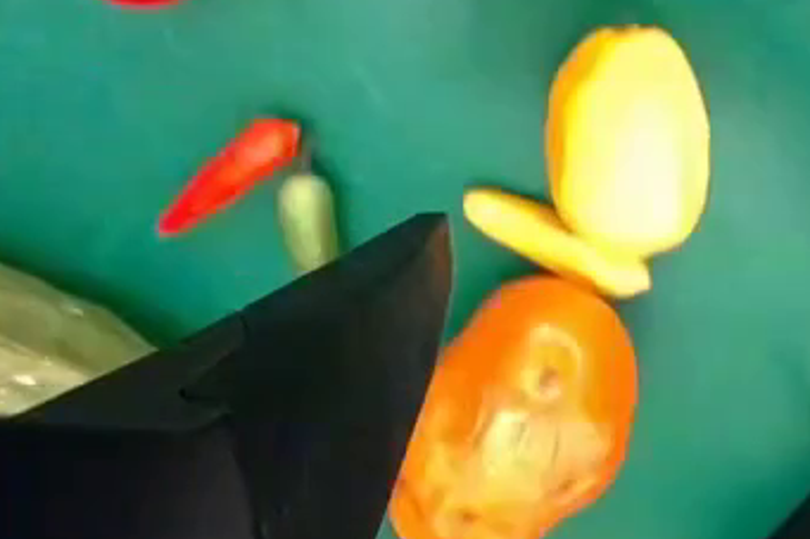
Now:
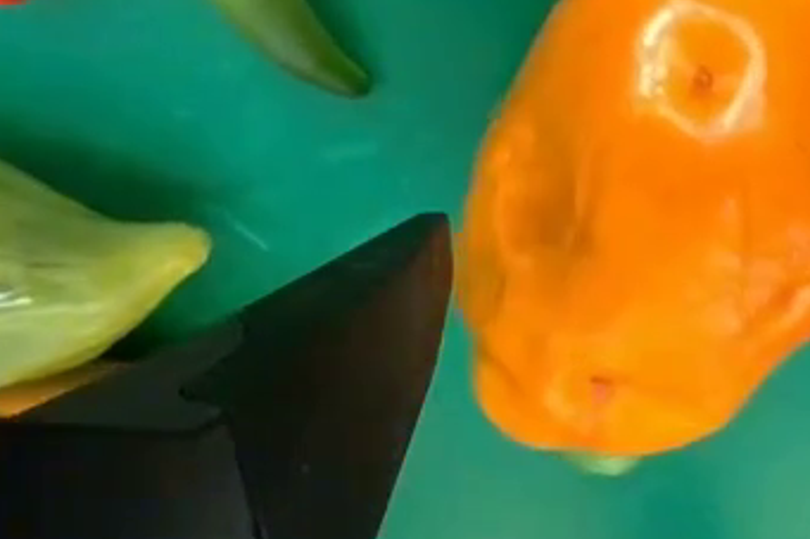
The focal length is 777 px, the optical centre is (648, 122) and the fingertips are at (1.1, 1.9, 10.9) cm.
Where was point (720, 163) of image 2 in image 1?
[550, 418]
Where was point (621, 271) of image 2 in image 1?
[494, 463]
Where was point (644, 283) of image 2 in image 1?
[504, 471]
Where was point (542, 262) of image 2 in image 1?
[452, 450]
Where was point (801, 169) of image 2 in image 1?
[589, 425]
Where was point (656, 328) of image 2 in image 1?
[506, 494]
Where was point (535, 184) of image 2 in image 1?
[458, 408]
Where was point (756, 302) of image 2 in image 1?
[551, 487]
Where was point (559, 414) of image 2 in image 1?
[438, 532]
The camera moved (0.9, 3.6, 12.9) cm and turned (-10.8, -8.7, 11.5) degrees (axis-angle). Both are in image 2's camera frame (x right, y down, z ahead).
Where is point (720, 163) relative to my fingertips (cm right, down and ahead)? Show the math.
Same point in image 1: (550, 418)
Lens distortion: small
With the camera's turn undone = (550, 418) rotated by (10.8, 8.7, -11.5) degrees = (713, 261)
Disparity in y = 261 − 163 = 98 px
Pixels from centre = 261 − 122 = 139 px
Depth = (focal length × move down − pixels from centre × move ahead) ÷ disparity = (777 × 3.6 − 139 × 12.9) ÷ 98 = (2797.2 − 1793.1) ÷ 98 = 1004.1 ÷ 98 = 10.2 cm
Right of the camera = (x − centre x) × depth ÷ focal length = (720 − 648) × 10.2 ÷ 777 = 0.9 cm
Down from the camera = (y − centre y) × depth ÷ focal length = (163 − 122) × 10.2 ÷ 777 = 0.5 cm
Offset = (right, down, depth) − fingertips = (0.9, 0.5, 10.2) − (1.1, 1.9, 10.9) = (-0.2, -1.4, -0.7) cm
Would closing now pinch that exact spot? maybe
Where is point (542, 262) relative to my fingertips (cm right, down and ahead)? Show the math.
Same point in image 1: (452, 450)
Lens distortion: small
With the camera's turn undone = (452, 450) rotated by (10.8, 8.7, -11.5) degrees = (631, 302)
Disparity in x = 631 − 542 = 89 px
Pixels from centre = 631 − 648 = -17 px
Depth = (focal length × move right − pixels from centre × move ahead) ÷ disparity = (777 × 0.9 − (-17) × 12.9) ÷ 89 = (699.3 − (-219.3)) ÷ 89 = 918.6 ÷ 89 = 10.3 cm
Right of the camera = (x − centre x) × depth ÷ focal length = (542 − 648) × 10.3 ÷ 777 = -1.4 cm
Down from the camera = (y − centre y) × depth ÷ focal length = (262 − 122) × 10.3 ÷ 777 = 1.9 cm
Offset = (right, down, depth) − fingertips = (-1.4, 1.9, 10.3) − (1.1, 1.9, 10.9) = (-2.5, 0.0, -0.6) cm
Would closing now pinch that exact spot? maybe
